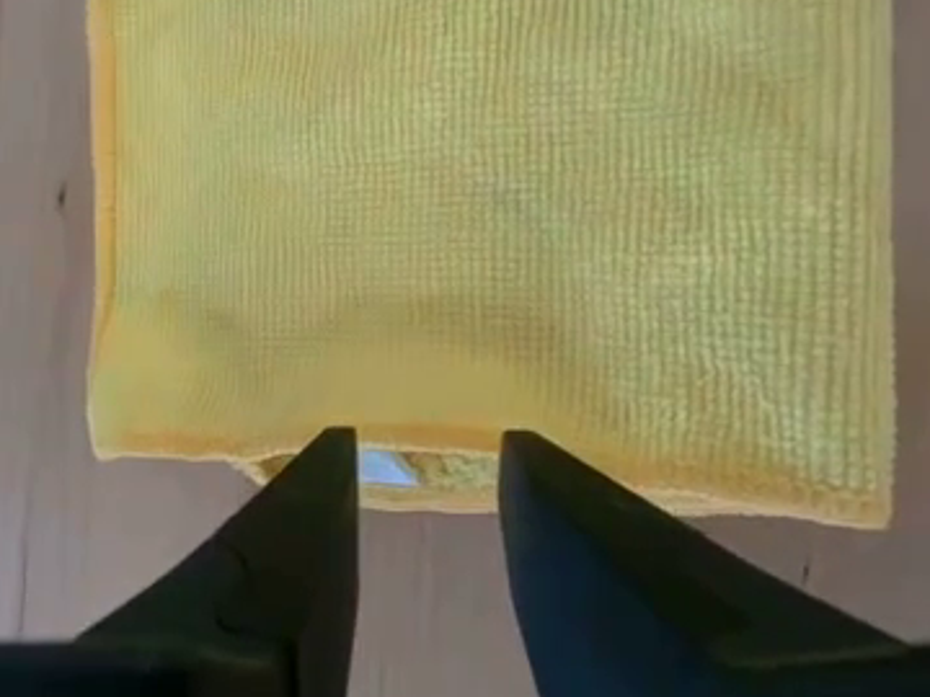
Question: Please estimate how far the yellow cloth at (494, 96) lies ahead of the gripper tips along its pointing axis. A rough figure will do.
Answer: ~0.05 metres

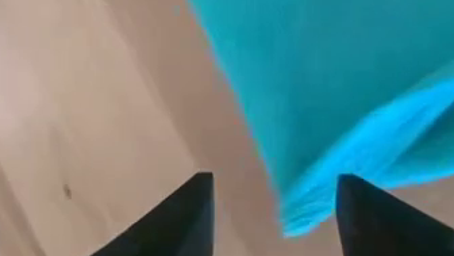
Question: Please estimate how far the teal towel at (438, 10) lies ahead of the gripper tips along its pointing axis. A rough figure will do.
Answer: ~0.04 metres

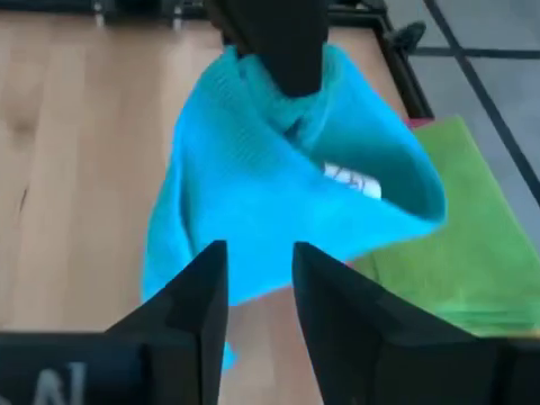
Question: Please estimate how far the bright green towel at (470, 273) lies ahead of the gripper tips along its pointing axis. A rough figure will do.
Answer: ~0.18 metres

